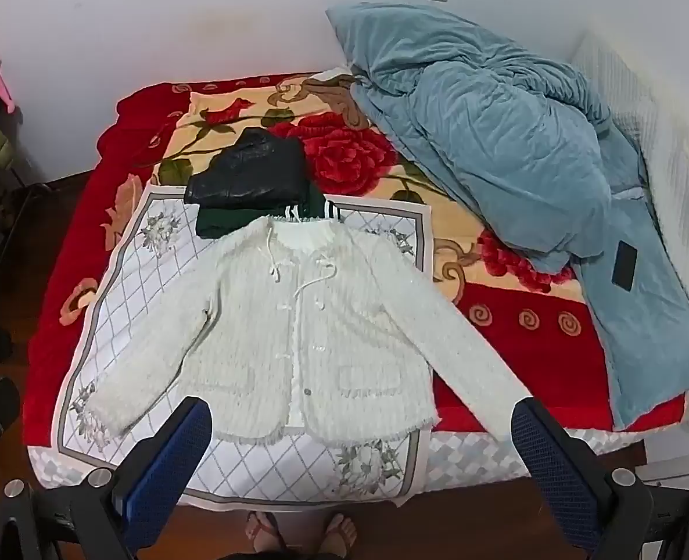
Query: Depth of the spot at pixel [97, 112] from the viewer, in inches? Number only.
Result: 51.4
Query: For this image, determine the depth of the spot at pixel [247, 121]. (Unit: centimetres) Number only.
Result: 113.7
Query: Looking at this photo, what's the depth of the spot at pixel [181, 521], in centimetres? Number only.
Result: 88.1
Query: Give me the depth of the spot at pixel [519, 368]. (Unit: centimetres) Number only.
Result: 72.8
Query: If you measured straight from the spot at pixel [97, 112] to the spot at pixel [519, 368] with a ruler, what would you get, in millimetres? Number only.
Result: 2016
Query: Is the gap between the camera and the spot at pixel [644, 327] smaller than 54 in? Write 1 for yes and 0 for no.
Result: 1
